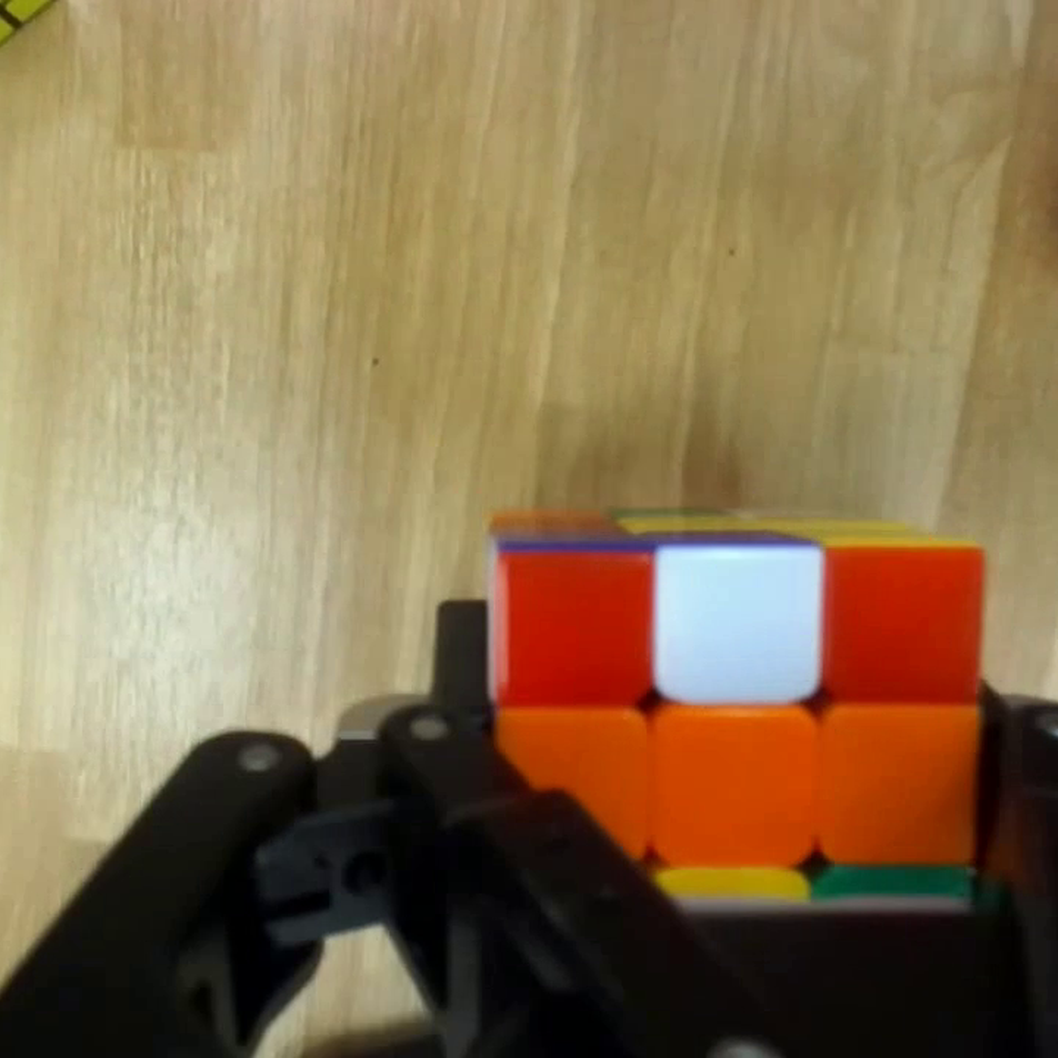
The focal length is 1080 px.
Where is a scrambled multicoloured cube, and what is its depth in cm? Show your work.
Pixel: (733, 648)
Edges: (495, 701), (978, 710)
Span in the image = sqrt((978 - 495)**2 + (710 - 701)**2) = 483 px
Physical span ~ 5.9 cm
Depth = focal length * physical span / span in the image = 1080 * 5.9 / 483 = 13.2 cm
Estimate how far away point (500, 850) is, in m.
0.094
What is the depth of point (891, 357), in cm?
20.0
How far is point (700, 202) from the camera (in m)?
0.198
